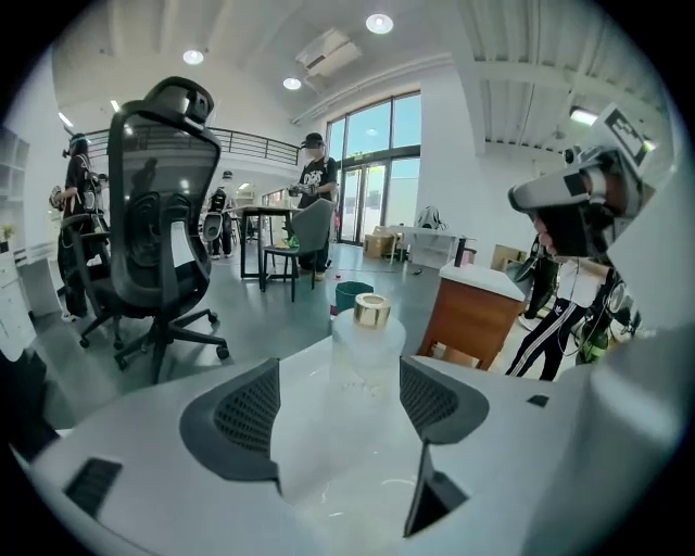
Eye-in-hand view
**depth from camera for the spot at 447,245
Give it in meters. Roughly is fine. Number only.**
2.45

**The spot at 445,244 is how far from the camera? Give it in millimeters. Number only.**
2476

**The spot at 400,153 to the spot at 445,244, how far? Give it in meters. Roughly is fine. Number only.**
2.42

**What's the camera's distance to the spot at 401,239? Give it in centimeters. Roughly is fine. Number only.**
322

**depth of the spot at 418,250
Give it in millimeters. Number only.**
3044

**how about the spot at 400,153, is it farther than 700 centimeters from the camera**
No

